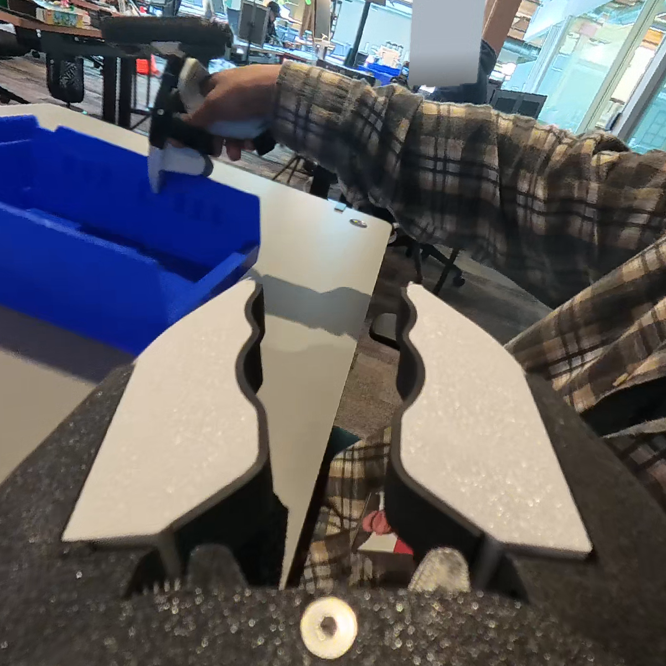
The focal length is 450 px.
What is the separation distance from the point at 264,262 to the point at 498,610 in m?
0.569

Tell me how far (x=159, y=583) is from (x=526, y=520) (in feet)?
0.176

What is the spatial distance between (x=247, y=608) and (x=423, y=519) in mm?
31

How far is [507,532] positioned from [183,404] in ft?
0.190

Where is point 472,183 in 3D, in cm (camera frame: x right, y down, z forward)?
(13.6, -14.7, 42.9)

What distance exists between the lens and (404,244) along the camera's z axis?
9.377 ft

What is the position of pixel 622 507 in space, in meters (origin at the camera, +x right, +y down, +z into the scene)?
(0.044, 0.026, 0.068)

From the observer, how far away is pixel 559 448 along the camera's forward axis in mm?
77

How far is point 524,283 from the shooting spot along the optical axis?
468mm

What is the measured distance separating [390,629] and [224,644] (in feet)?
0.059

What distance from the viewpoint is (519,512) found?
6.7 centimetres

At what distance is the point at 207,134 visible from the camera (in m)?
0.456

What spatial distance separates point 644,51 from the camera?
4.058 metres

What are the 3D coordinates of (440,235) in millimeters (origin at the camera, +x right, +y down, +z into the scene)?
(116, -106, 475)

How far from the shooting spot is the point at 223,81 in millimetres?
427

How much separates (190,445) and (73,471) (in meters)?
0.018

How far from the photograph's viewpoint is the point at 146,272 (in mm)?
328

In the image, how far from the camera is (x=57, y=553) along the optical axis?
6.0cm
